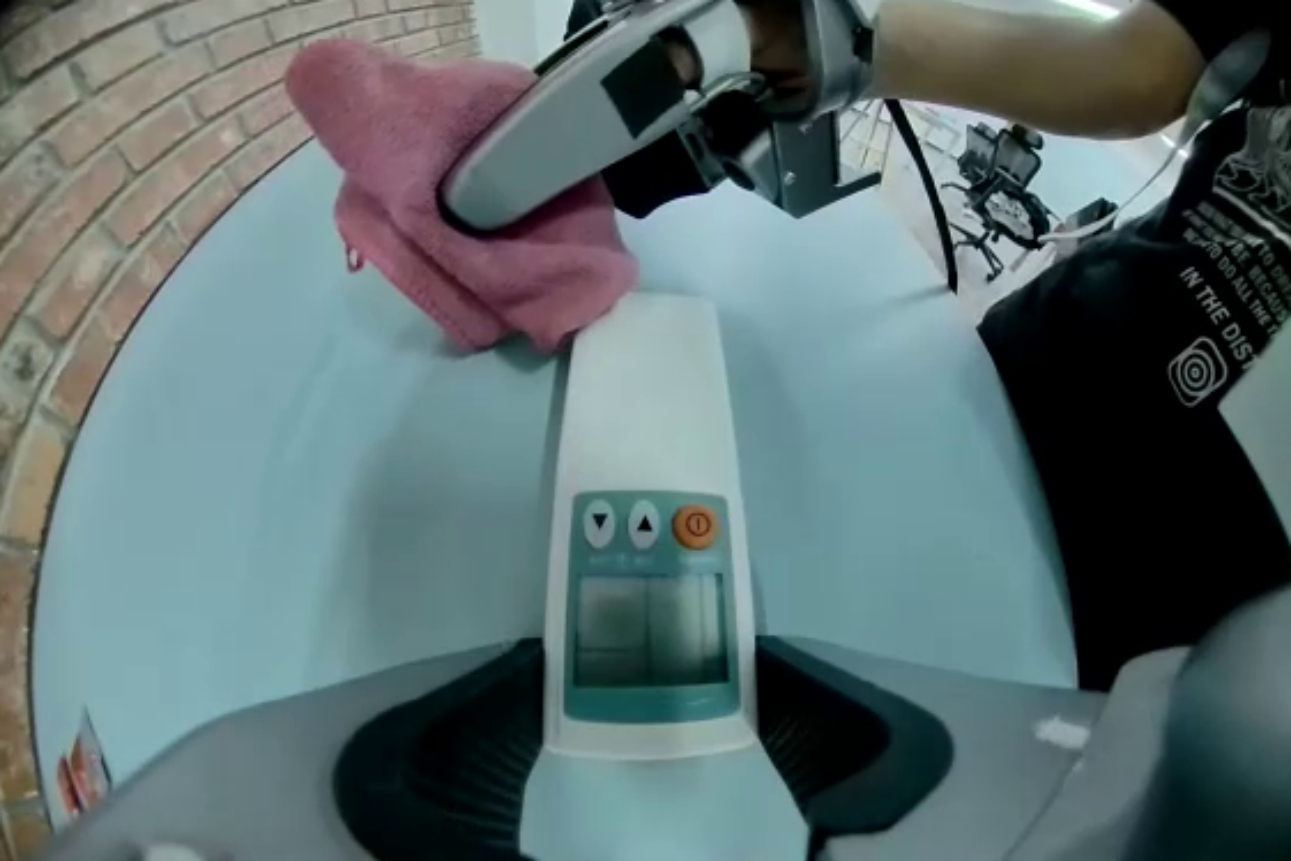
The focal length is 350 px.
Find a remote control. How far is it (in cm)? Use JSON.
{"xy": [645, 489], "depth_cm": 10.6}
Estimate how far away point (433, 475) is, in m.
0.118
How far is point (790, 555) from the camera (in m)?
0.122
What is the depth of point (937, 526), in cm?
13.6
